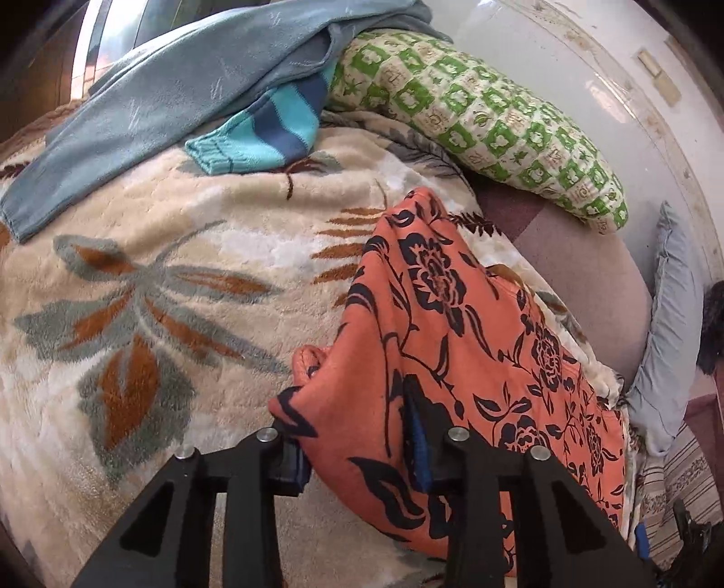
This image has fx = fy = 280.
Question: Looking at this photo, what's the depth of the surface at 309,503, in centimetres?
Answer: Roughly 10.7 centimetres.

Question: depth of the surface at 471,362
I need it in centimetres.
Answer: Roughly 17.3 centimetres.

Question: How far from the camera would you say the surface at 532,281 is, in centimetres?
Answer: Roughly 35.6 centimetres.

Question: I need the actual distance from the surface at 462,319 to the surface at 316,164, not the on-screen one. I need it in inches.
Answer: Roughly 7.5 inches.

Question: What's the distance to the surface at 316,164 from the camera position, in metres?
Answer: Roughly 0.234 metres.

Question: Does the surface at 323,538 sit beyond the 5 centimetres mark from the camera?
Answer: Yes.

